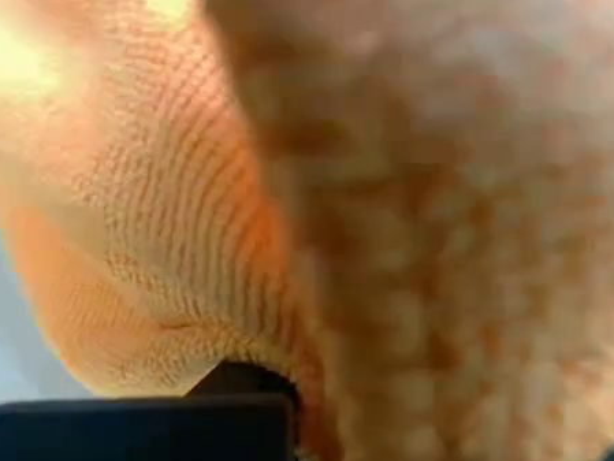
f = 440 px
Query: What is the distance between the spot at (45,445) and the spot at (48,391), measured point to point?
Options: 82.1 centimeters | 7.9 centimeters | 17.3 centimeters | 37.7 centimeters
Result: 17.3 centimeters
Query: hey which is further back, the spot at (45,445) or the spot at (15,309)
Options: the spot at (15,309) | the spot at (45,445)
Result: the spot at (15,309)
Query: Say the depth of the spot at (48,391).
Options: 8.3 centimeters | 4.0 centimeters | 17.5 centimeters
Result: 17.5 centimeters
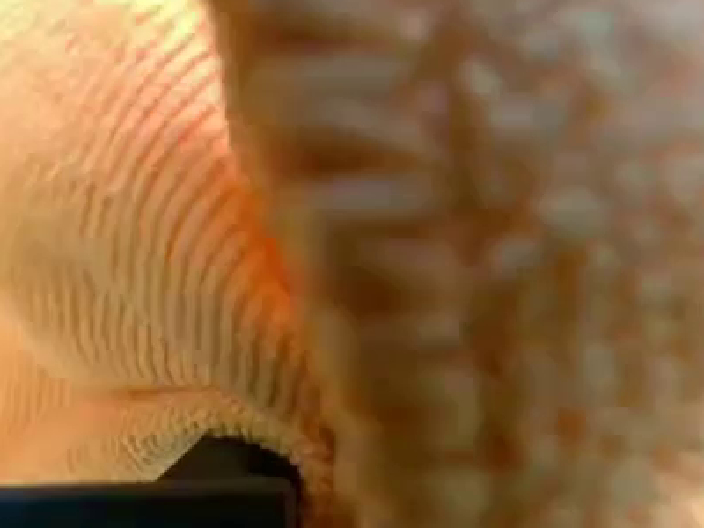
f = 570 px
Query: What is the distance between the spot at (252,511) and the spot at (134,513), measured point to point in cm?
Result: 0.7 centimeters
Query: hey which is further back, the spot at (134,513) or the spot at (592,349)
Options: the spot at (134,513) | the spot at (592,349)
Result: the spot at (592,349)
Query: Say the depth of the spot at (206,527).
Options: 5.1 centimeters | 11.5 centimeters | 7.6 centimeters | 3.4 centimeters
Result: 3.4 centimeters
